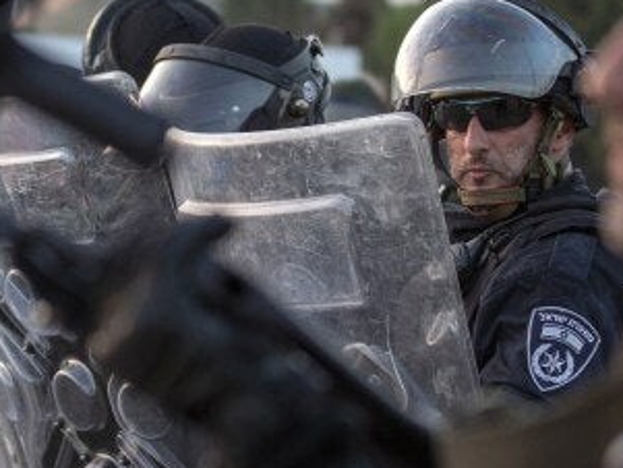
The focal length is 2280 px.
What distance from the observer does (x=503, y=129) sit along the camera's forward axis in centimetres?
508

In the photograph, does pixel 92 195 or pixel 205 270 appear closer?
pixel 205 270

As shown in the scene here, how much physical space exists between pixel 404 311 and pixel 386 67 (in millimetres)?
16029

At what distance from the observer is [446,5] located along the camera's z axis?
5.25 m

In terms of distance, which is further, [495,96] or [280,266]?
[495,96]

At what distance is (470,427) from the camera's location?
2180 mm

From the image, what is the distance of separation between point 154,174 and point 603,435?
192 centimetres

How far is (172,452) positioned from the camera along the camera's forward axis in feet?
12.5

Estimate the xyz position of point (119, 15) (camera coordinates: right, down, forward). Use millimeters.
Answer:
(-530, -603, 6343)

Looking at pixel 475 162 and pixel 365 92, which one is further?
pixel 365 92

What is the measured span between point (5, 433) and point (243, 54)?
126cm

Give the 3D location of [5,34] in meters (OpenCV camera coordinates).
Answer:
(-0.27, -0.18, 2.05)

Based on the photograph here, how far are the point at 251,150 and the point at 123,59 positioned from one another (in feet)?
8.70

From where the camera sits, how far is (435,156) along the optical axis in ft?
17.5

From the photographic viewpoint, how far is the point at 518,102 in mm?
5080

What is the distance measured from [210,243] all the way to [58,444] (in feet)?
6.80

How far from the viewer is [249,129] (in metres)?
5.11

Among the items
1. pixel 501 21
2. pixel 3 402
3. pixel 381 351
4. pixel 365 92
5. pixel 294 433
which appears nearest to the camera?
pixel 294 433

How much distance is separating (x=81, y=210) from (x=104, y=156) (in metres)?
0.11

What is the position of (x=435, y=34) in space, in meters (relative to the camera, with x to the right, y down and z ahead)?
(0.28, -0.45, 5.17)

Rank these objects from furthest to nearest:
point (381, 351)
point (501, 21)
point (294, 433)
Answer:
point (501, 21) > point (381, 351) > point (294, 433)

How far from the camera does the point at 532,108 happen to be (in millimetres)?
5102

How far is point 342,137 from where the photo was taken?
357 cm
